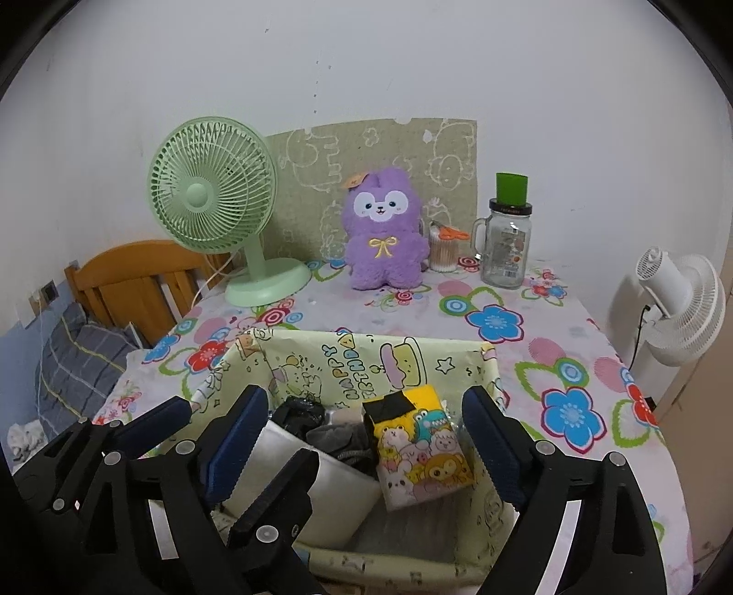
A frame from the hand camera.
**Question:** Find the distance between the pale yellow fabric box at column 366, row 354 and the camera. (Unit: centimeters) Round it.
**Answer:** Approximately 20 centimetres

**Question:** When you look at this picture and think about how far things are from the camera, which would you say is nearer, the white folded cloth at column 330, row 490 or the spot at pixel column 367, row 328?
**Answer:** The white folded cloth at column 330, row 490

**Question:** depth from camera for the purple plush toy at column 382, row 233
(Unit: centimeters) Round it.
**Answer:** Approximately 43 centimetres

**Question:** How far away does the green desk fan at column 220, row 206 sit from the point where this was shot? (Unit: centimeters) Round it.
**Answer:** Approximately 33 centimetres

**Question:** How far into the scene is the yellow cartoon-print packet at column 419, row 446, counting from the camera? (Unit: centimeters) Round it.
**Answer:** Approximately 15 centimetres

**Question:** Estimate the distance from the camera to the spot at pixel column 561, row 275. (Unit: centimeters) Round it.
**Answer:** Approximately 54 centimetres

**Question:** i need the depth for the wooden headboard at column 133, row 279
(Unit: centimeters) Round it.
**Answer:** Approximately 65 centimetres

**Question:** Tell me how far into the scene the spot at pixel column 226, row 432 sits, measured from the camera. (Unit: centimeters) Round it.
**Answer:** Approximately 8 centimetres

